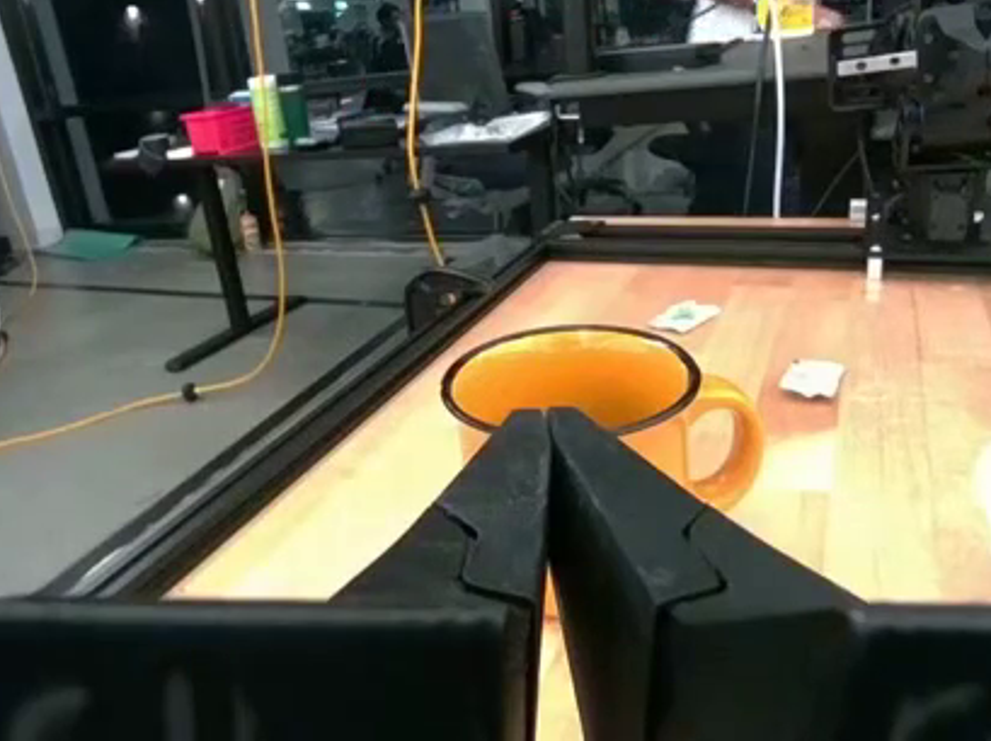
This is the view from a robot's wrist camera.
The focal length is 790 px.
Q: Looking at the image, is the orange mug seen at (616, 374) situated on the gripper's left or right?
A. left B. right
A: B
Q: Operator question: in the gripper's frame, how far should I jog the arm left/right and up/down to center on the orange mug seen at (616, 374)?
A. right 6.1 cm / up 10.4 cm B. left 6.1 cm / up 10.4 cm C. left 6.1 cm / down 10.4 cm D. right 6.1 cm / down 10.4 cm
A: D
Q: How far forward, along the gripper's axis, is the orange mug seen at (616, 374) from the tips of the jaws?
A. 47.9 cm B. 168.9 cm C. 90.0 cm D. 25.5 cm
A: D
